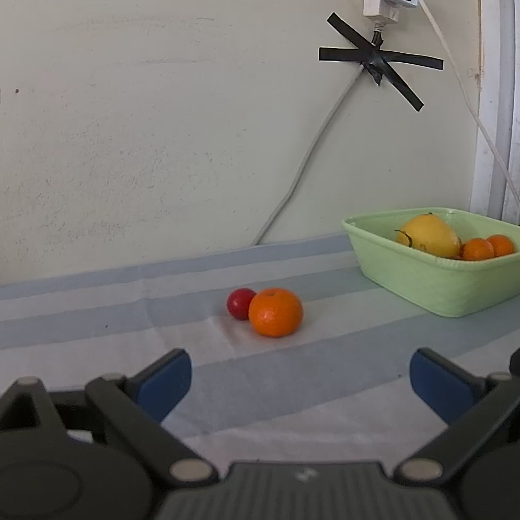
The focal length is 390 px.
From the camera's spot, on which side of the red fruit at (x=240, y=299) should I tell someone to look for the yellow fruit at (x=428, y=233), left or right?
right
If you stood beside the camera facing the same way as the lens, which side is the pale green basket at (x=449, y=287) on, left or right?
right
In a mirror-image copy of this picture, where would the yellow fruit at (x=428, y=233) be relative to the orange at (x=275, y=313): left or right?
left
